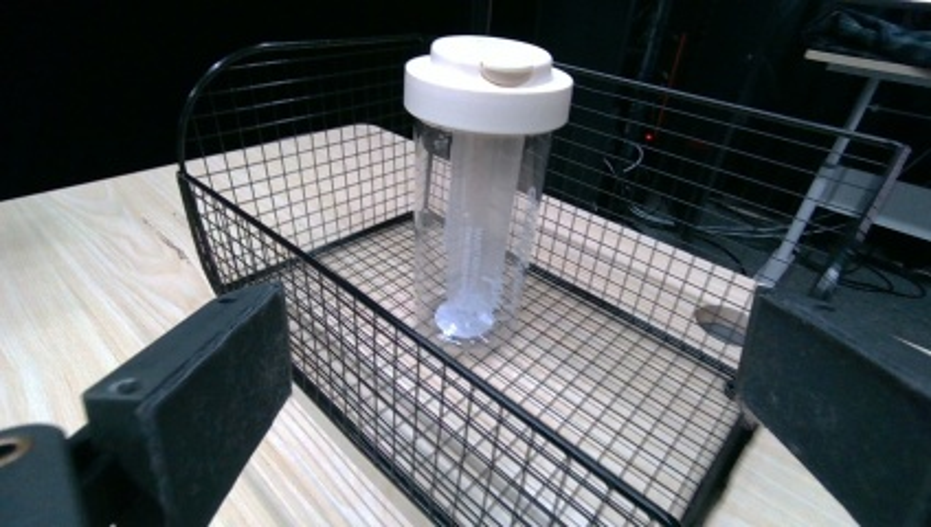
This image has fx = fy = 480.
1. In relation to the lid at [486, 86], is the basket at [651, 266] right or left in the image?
right
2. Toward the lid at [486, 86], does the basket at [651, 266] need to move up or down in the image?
up
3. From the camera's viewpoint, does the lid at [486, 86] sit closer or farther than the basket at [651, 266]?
closer
